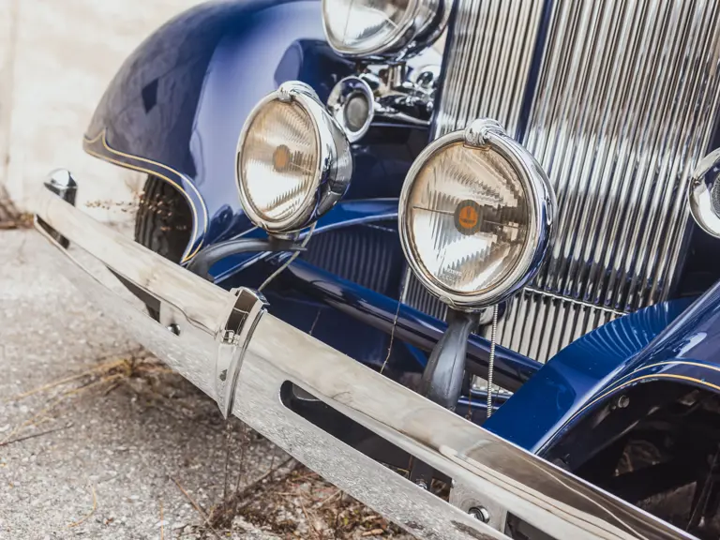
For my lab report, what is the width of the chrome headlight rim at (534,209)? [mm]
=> Roughly 196 mm.
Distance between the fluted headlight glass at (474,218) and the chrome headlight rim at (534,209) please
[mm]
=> Around 71 mm.
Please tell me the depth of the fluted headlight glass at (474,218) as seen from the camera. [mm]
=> 1184 mm, roughly.
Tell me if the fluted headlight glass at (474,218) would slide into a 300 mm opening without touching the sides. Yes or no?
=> Yes
